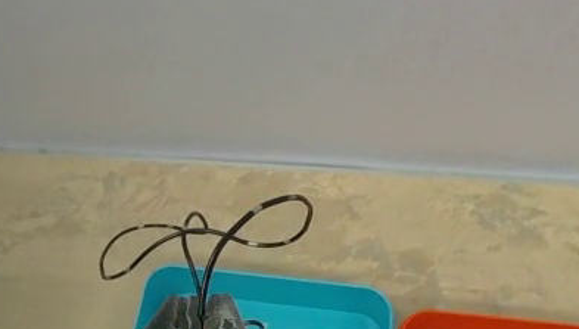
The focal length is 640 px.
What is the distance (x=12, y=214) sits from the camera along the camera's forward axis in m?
0.559

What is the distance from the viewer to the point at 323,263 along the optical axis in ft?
1.750

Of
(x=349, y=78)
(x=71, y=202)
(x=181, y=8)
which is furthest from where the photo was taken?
(x=71, y=202)

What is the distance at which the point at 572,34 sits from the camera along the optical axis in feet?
1.479

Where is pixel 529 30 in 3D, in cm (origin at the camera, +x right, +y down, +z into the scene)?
(16.2, -9.0, 45.0)

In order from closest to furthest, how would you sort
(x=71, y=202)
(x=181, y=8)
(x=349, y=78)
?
(x=181, y=8), (x=349, y=78), (x=71, y=202)

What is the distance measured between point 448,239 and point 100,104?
12.71 inches

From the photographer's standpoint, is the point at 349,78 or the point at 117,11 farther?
the point at 349,78

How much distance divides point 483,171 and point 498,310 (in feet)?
0.436

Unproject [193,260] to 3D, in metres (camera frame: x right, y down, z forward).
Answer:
(-0.083, 0.082, 0.535)

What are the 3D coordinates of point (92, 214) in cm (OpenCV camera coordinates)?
(-17.9, 4.5, 55.9)

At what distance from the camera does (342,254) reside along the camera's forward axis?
0.538 meters

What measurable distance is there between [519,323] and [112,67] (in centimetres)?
36.3

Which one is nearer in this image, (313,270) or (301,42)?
(301,42)

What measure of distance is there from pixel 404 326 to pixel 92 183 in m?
0.312

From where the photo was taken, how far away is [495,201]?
568mm

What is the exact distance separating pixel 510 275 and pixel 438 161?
0.117 metres

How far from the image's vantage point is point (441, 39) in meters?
0.461

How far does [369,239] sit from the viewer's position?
0.546 m

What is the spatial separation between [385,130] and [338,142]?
44 millimetres

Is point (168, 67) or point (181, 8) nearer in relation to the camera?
point (181, 8)

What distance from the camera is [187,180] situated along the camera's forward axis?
0.580 meters

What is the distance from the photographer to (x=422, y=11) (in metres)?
0.442
